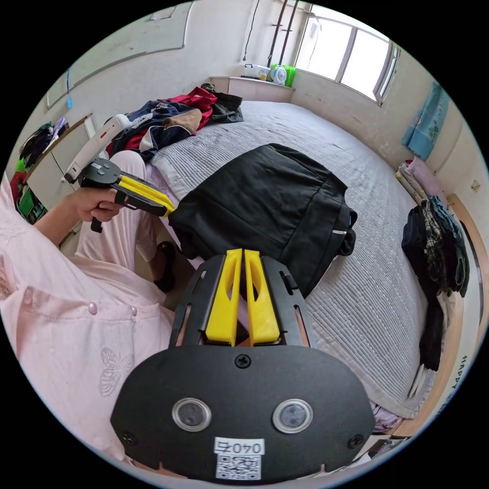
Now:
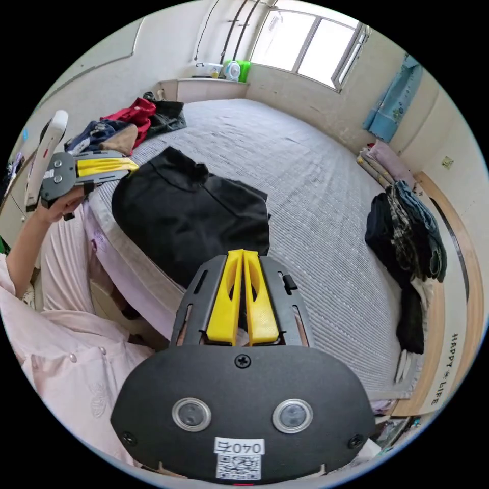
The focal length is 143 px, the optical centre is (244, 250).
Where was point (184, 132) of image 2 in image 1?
[242, 124]
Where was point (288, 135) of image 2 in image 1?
[334, 142]
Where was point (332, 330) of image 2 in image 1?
[373, 316]
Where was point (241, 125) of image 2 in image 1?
[292, 126]
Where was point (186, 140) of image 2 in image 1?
[246, 131]
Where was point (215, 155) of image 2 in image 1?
hidden
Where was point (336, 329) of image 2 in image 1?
[376, 316]
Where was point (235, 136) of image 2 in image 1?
[289, 135]
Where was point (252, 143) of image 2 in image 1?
[304, 143]
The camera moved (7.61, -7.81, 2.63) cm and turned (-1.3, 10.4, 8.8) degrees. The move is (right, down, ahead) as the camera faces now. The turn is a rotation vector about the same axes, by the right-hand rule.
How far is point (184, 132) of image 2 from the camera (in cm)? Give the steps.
Same point in image 1: (242, 124)
Lens distortion: too large to triangulate
Depth by eye ≈ 51.5 cm
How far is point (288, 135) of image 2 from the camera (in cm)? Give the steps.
Same point in image 1: (334, 142)
Lens distortion: too large to triangulate
Depth by eye ≈ 76.1 cm
